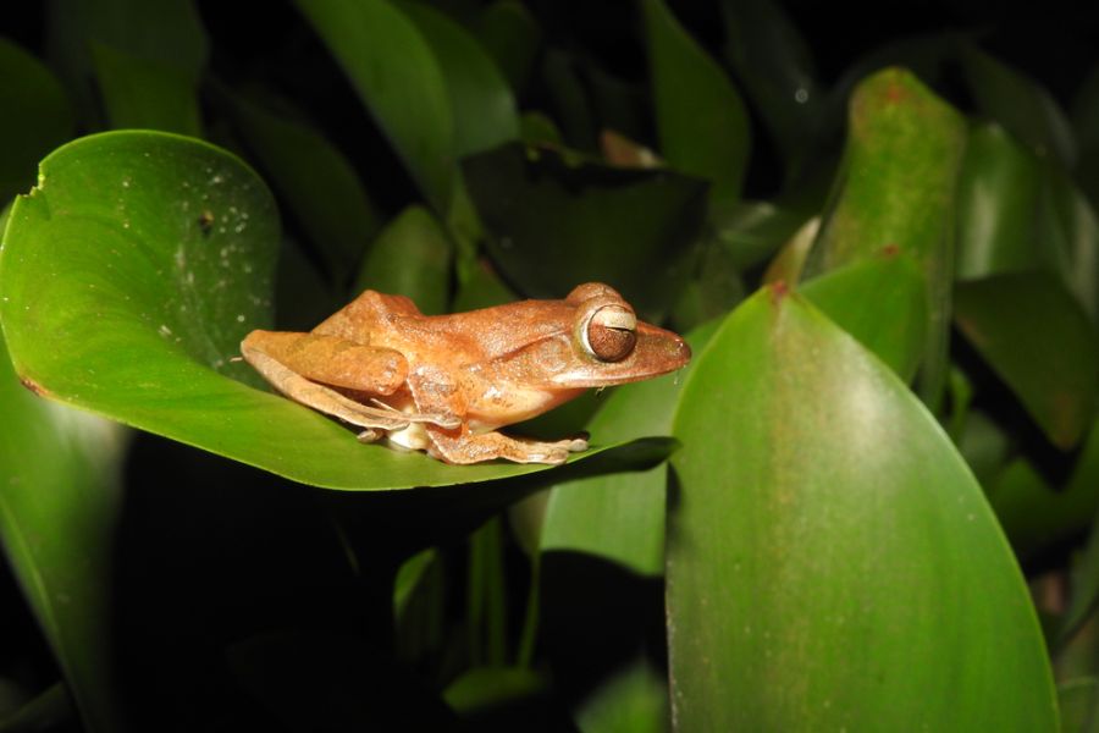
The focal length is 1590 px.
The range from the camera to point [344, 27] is 259 mm.
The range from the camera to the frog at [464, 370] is 190 mm.
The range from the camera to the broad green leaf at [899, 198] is 241 mm.
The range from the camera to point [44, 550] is 176 mm.
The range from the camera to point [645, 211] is 243 mm.
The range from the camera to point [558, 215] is 242 mm.
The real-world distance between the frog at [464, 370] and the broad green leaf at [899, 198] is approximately 86 mm.
